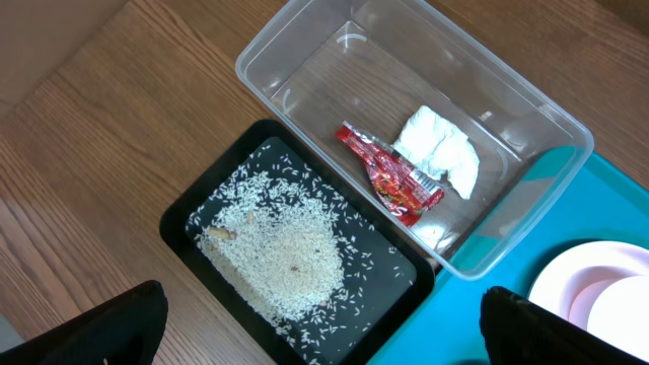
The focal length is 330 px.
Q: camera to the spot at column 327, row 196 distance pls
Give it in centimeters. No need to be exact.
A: Roughly 40cm
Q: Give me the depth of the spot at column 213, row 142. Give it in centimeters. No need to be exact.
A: Roughly 43cm
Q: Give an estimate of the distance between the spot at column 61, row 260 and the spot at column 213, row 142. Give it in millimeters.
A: Roughly 246mm
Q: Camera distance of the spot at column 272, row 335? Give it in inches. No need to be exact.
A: Roughly 15in
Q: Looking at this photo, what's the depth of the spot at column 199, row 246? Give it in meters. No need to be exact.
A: Roughly 0.41m
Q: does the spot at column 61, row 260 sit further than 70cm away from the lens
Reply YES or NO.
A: NO
